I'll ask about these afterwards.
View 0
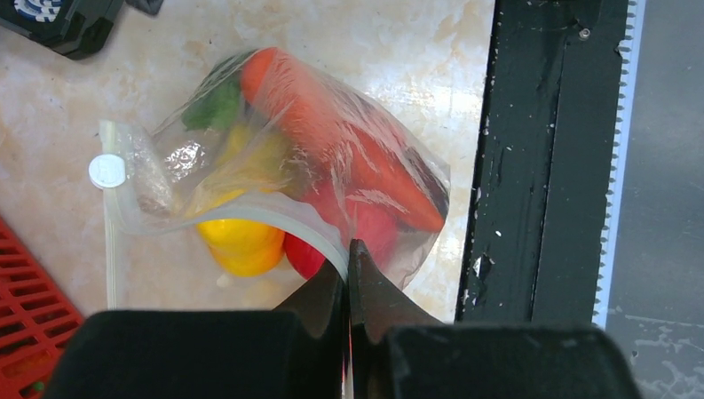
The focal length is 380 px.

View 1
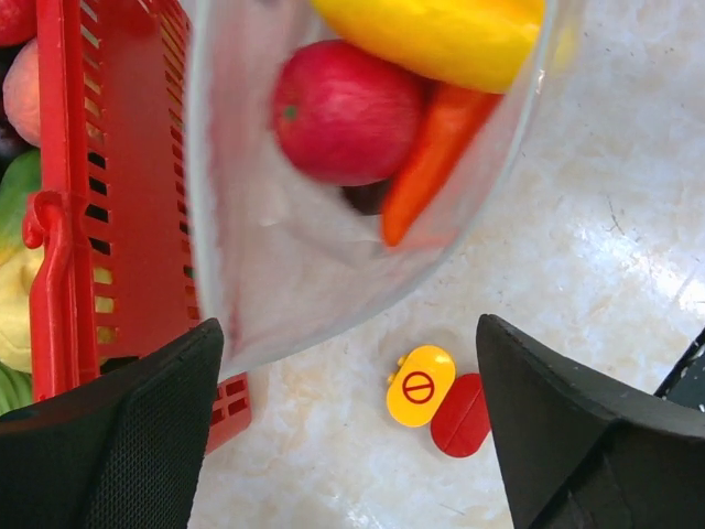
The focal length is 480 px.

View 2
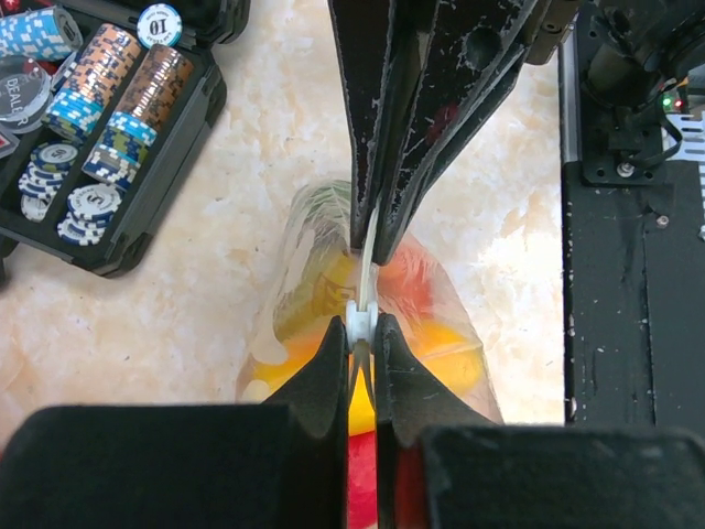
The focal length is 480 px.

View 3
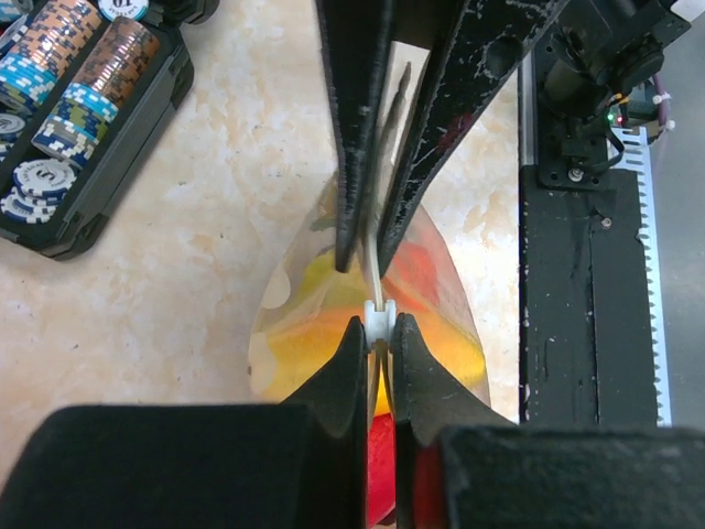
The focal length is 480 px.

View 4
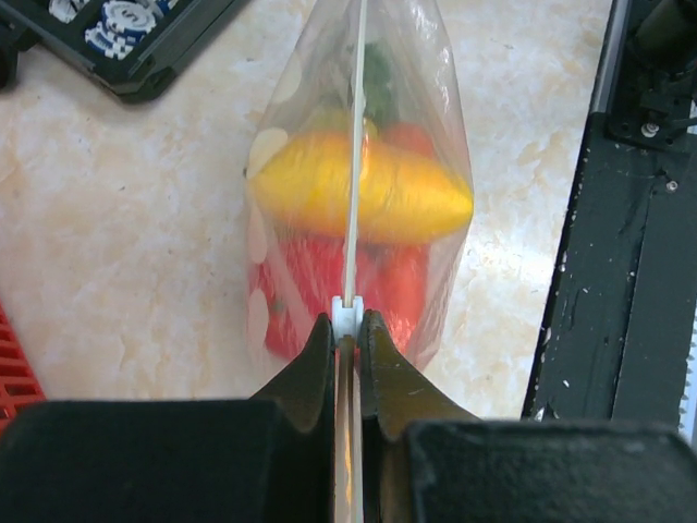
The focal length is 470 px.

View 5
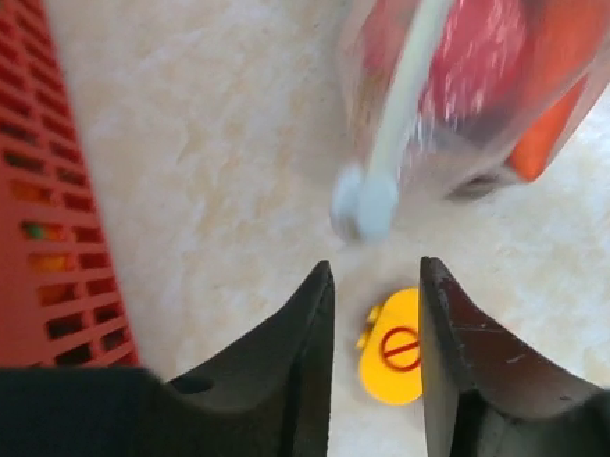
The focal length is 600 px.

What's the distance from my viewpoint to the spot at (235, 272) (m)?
approx. 0.367 meters
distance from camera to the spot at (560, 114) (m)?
approx. 0.243 meters
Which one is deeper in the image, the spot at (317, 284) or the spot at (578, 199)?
the spot at (578, 199)
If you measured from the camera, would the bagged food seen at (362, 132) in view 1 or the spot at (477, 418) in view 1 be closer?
the bagged food seen at (362, 132) in view 1
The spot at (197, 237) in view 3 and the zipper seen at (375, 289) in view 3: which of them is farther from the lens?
the spot at (197, 237) in view 3
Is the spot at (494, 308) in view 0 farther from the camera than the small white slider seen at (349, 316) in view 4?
yep
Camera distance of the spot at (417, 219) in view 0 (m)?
approx. 0.246 meters
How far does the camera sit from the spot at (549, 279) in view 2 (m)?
approx. 0.393 meters
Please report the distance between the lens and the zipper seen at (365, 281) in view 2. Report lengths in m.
approx. 0.142 meters
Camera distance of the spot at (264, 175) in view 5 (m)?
approx. 0.367 meters
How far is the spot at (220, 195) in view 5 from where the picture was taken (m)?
approx. 0.371 meters
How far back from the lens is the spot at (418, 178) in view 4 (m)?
approx. 0.219 meters
